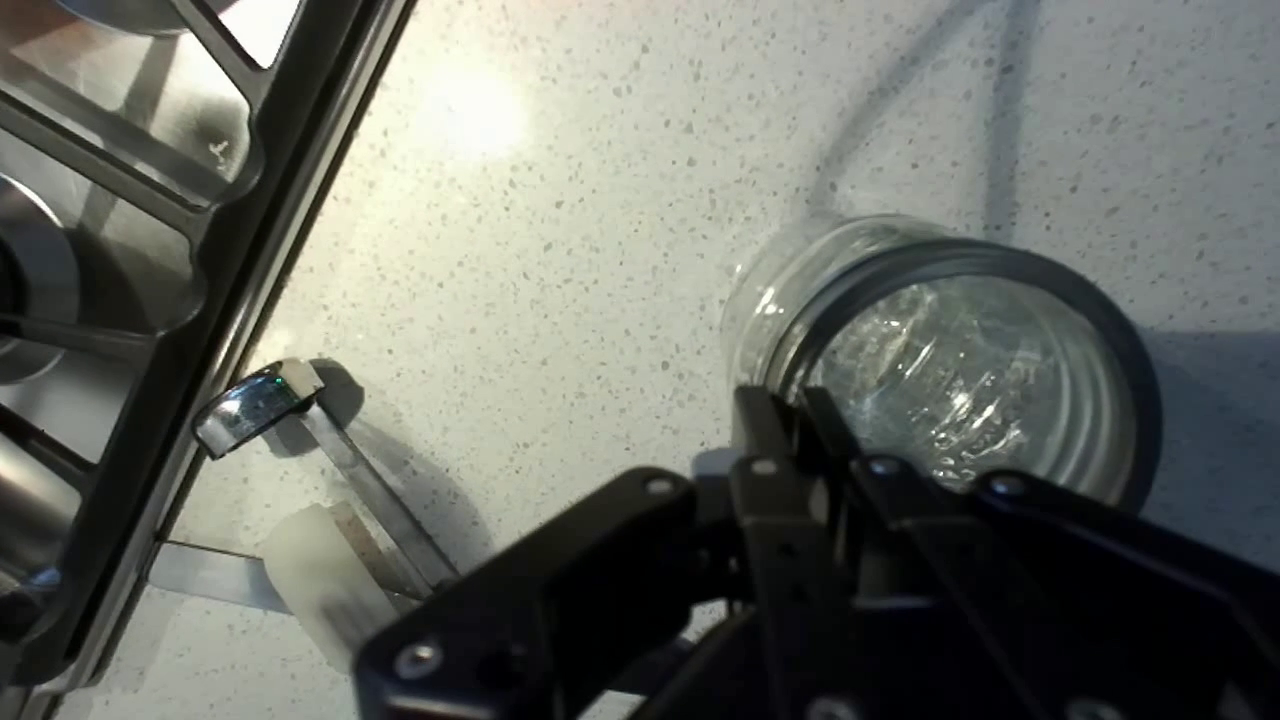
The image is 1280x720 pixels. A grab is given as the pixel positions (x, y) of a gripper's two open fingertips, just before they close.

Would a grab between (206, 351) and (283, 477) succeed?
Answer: Yes

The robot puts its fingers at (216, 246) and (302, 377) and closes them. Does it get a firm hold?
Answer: No

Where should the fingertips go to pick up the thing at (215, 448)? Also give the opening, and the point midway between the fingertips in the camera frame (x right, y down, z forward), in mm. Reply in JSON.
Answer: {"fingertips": [[239, 359], [300, 435]], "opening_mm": 44, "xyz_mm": [-171, 16, 336]}

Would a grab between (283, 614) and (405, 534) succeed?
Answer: Yes

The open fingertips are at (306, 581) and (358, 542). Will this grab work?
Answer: No

